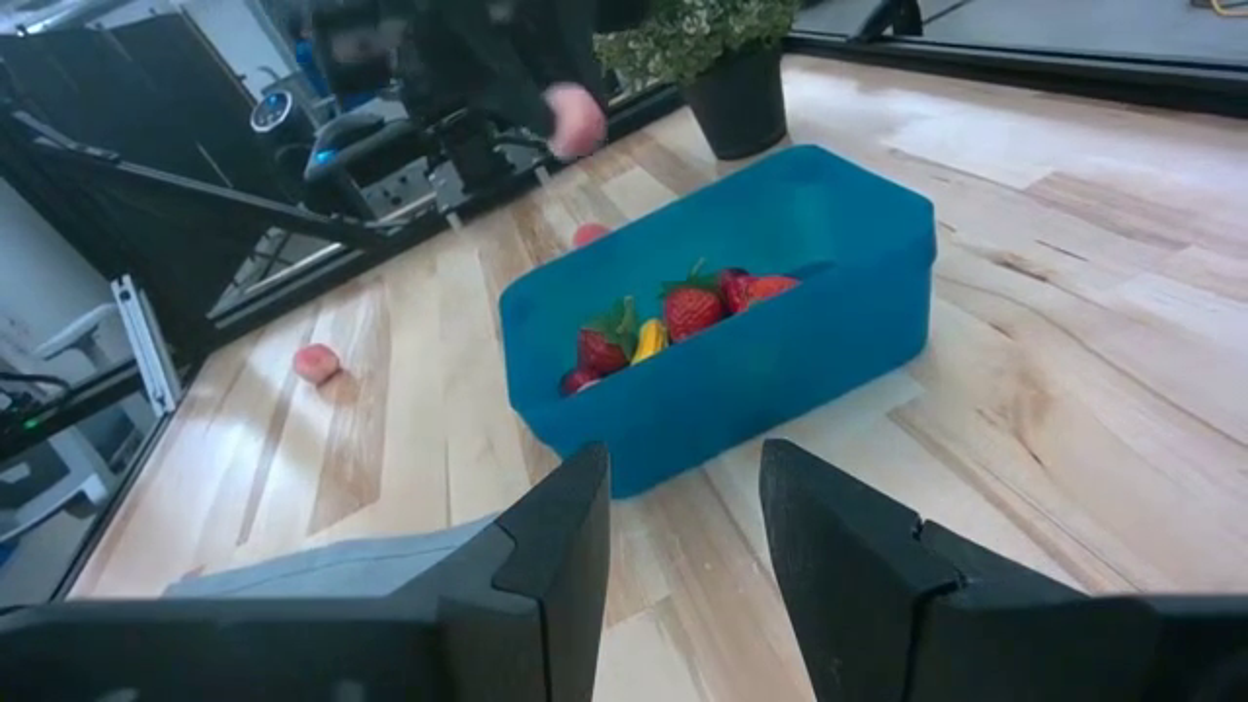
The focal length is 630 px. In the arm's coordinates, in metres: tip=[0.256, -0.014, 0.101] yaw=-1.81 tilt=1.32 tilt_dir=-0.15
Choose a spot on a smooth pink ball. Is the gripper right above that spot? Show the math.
Smooth pink ball: pixel (570, 125)
Going straight down, the gripper lands: below the image
Gap right in the image: about -0.033 m
Gap up in the image: about 0.212 m
Image right, in the arm's axes = (cos(yaw), sin(yaw)) = (cos(-1.81), sin(-1.81)) = (-0.237, -0.972)
Image up, in the arm's axes = (-sin(yaw), cos(yaw)) = (0.972, -0.237)
Move = gap right * image right + gap up * image up = -0.033 * (-0.237, -0.972) + 0.212 * (0.972, -0.237) = (0.214, -0.018) m
Goal = tip + move = (0.256, -0.014) + (0.214, -0.018) = (0.470, -0.032) m
Distance to move = sqrt(0.214^2 + (-0.018)^2) = 0.215 m
Lined up (within 0.02 m)? 0.215 >= 0.02, so no
